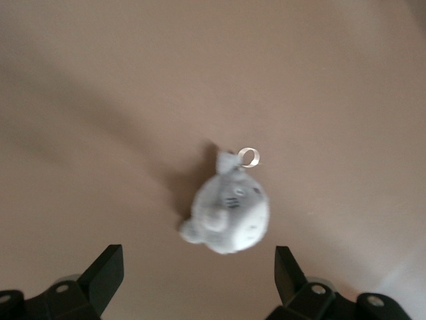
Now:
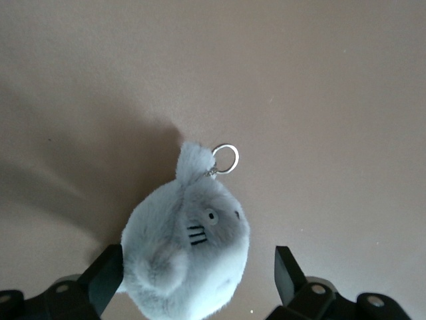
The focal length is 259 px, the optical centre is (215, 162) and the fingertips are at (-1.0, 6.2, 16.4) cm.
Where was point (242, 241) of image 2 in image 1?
[260, 204]
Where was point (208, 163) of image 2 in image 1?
[236, 161]
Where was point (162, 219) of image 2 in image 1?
[211, 196]
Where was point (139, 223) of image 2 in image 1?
[200, 199]
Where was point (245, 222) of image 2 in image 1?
[263, 194]
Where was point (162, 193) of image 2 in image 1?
[210, 182]
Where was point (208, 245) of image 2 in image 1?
[237, 207]
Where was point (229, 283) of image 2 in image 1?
[254, 228]
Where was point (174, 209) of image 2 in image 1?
[218, 190]
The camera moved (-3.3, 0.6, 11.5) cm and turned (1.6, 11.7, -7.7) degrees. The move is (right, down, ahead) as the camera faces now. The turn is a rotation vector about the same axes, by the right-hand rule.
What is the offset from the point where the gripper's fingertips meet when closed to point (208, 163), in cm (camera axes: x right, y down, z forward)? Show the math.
Same point in image 1: (236, 161)
Lens distortion: small
Corrected for the turn = (236, 161) rotated by (-1.6, -11.7, 7.7) degrees = (183, 168)
Parallax in x = 183 - 208 = -25 px
Pixels from centre = 183 - 215 = -32 px
Depth = (focal length * move right - pixels from centre * move ahead) / parallax = (259 * (-3.3) - (-32) * 11.5) / (-25) = (-854.7 - (-368)) / (-25) = -486.7 / (-25) = 19.5 cm
Right of the camera = (x - centre x) * depth / focal length = (208 - 215) * 19.5 / 259 = -0.5 cm
Down from the camera = (y - centre y) * depth / focal length = (163 - 162) * 19.5 / 259 = 0.1 cm
From the fingertips = (right, down, depth) - fingertips = (-0.5, 0.1, 19.5) - (-1.0, 6.2, 16.4) = (0.5, -6.1, 3.1) cm
Between the fingers? no
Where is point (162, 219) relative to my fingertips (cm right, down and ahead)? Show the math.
Same point in image 1: (211, 196)
Lens distortion: small
Corrected for the turn = (211, 196) rotated by (-1.6, -11.7, 7.7) degrees = (152, 200)
Parallax in y = 200 - 219 = -19 px
Pixels from centre = 200 - 162 = 38 px
Depth = (focal length * move down - pixels from centre * move ahead) / parallax = (259 * 0.6 - 38 * 11.5) / (-19) = (155.4 - 437) / (-19) = -281.6 / (-19) = 14.8 cm
Right of the camera = (x - centre x) * depth / focal length = (162 - 215) * 14.8 / 259 = -3.0 cm
Down from the camera = (y - centre y) * depth / focal length = (219 - 162) * 14.8 / 259 = 3.3 cm
From the fingertips = (right, down, depth) - fingertips = (-3.0, 3.3, 14.8) - (-1.0, 6.2, 16.4) = (-2.0, -2.9, -1.6) cm
Between the fingers? no
